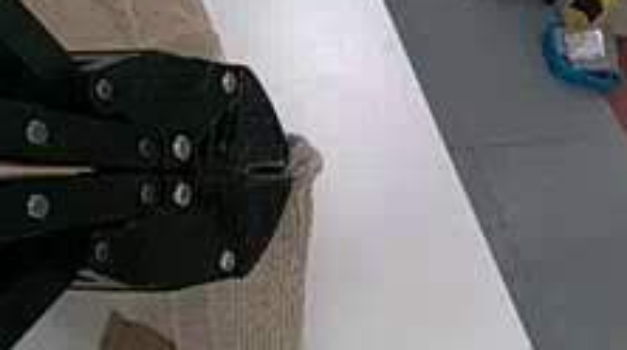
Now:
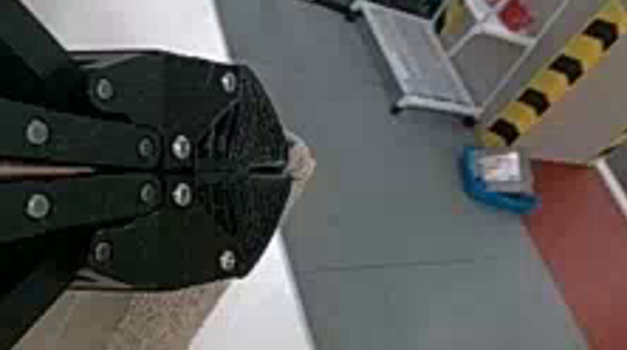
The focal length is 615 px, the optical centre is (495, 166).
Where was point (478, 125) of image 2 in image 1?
[559, 1]
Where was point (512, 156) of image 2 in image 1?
[596, 33]
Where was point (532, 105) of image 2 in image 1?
out of view
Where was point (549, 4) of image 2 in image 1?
out of view
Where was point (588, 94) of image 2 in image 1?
out of view
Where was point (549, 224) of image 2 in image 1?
out of view
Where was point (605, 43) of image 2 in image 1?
out of view
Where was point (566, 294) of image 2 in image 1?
out of view
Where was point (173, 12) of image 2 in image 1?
out of view
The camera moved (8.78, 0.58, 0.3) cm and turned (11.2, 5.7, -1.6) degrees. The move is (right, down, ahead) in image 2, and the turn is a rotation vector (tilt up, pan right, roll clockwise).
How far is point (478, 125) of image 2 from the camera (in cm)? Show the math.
In image 1: (559, 1)
Lens distortion: small
Corrected for the turn = (559, 1) rotated by (-11.2, -5.7, 1.6) degrees = (499, 127)
Shift in x = 499 - 478 = 21 px
Pixels from centre = 499 - 495 = 4 px
Depth = (focal length * move right - pixels from centre * move ahead) / shift = (615 * 8.78 - 4 * 0.3) / 21 = (5399.7 - 1.2) / 21 = 5398.5 / 21 = 257.1 cm
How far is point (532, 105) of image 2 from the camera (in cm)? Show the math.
In image 1: out of view, so can't triangulate
Estimated depth: about 244.0 cm
